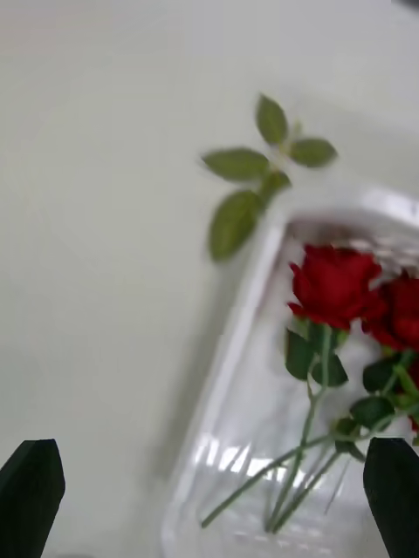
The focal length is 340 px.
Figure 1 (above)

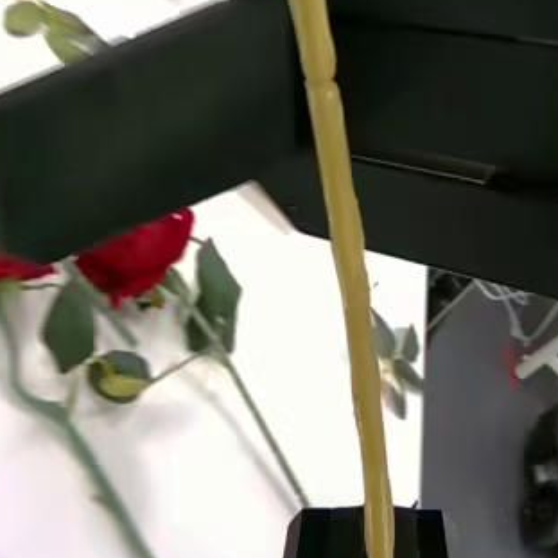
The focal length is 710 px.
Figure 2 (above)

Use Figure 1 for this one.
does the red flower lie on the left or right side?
right
